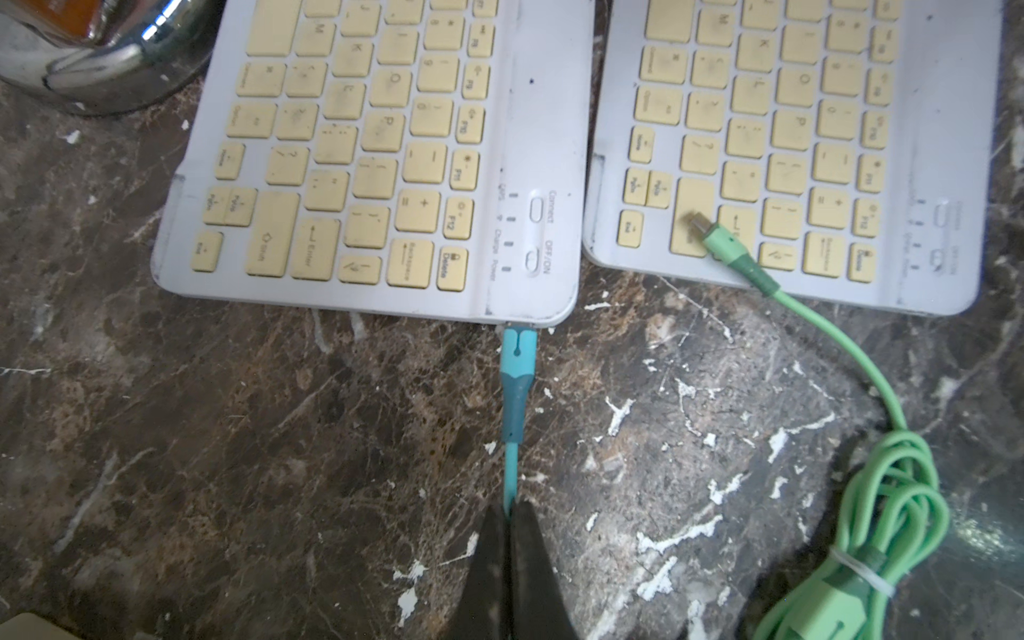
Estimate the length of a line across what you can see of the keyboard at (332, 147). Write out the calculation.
Real size ≈ 14.7 cm
Opposite edges: (190, 138), (585, 164)
Size in pixels = √((585 − 190)² + (164 − 138)²) = 396 px
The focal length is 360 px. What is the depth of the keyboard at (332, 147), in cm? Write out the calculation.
Distance = focal length × real size / size in pixels = 360 × 14.7 / 396 = 13.4 cm
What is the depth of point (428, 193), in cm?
12.3
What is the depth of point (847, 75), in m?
0.142
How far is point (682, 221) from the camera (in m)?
0.143
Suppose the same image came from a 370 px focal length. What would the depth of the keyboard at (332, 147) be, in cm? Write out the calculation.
Distance = focal length × real size / size in pixels = 370 × 14.7 / 396 = 13.7 cm
